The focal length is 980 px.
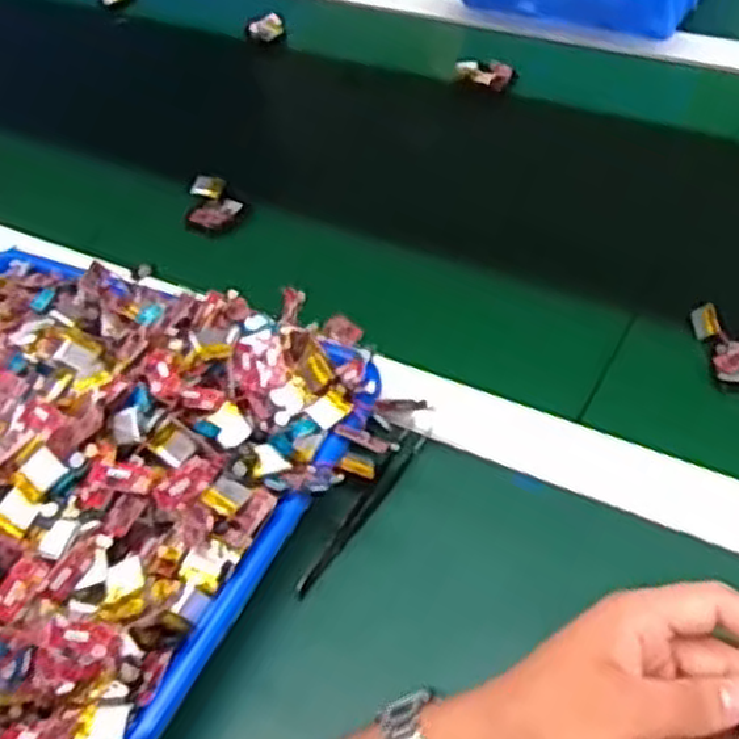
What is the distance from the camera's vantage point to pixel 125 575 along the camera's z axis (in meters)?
0.498

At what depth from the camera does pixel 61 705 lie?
0.491 meters

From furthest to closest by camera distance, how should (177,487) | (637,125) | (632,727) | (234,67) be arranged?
(234,67) → (637,125) → (177,487) → (632,727)

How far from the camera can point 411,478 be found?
0.568 metres

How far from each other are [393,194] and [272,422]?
4.335 feet

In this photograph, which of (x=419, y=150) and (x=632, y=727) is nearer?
(x=632, y=727)

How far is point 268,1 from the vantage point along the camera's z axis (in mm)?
1043

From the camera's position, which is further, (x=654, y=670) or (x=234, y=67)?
(x=234, y=67)

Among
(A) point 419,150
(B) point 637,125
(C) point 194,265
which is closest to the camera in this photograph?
(B) point 637,125

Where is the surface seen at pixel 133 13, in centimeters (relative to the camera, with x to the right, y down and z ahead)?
(-24.3, -37.1, 101.5)

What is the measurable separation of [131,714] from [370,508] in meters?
0.151

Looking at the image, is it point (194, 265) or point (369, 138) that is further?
point (369, 138)

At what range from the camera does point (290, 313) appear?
0.588m

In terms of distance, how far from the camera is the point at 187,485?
0.517m

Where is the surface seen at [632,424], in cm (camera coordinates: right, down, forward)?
(15.8, 3.2, 58.0)

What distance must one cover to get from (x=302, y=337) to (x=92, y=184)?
36.1 cm

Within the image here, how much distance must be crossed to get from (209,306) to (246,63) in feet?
4.511

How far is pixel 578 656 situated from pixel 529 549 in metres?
0.137

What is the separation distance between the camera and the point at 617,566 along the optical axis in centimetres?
52.0

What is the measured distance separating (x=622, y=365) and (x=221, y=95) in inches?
61.80

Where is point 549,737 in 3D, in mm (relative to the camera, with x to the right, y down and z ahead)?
(70, 137, 391)

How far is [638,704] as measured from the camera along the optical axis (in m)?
0.391

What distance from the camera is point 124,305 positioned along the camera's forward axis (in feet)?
2.016
